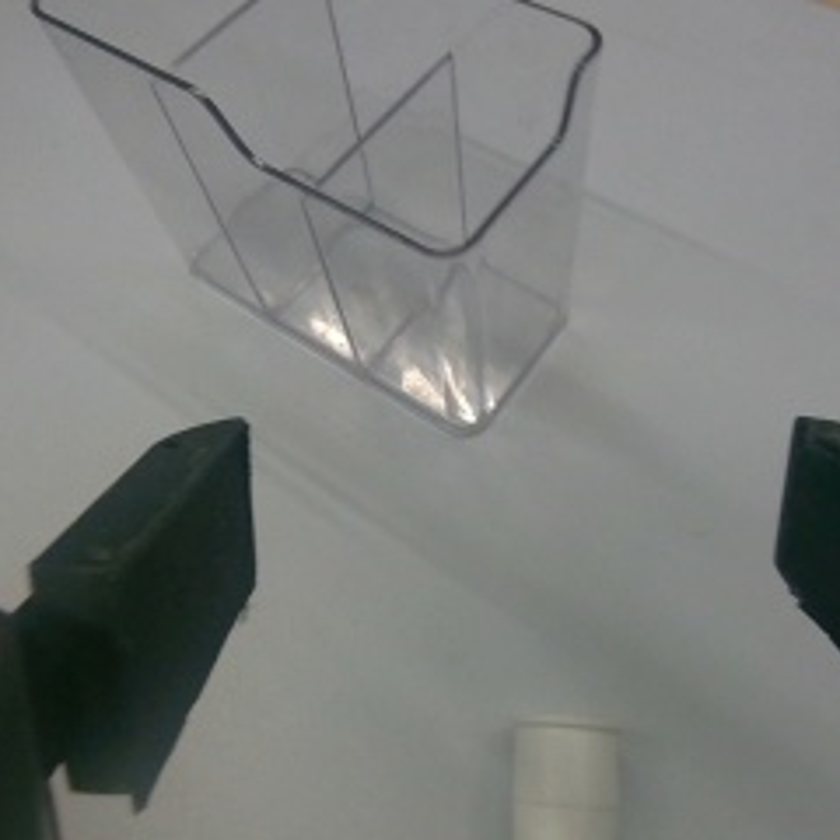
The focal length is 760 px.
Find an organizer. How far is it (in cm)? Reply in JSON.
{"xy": [407, 155], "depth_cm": 21.1}
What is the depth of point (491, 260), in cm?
16.6
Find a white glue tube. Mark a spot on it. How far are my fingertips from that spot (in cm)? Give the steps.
Where the fingertips would meet: pixel (506, 463), depth ≈ 11.2 cm
White glue tube: pixel (565, 747), depth ≈ 18.7 cm
Forward = object depth - fingertip depth = 18.7 - 11.2 = 7.5 cm
Right of the fingertips ≈ 2.0 cm
Down from the fingertips ≈ 7.5 cm
Distance = √(forward² + right² + down²) = √(7.5² + 2.0² + 7.5²) = 10.8 cm
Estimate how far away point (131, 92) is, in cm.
18.2
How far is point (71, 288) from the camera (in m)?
0.270
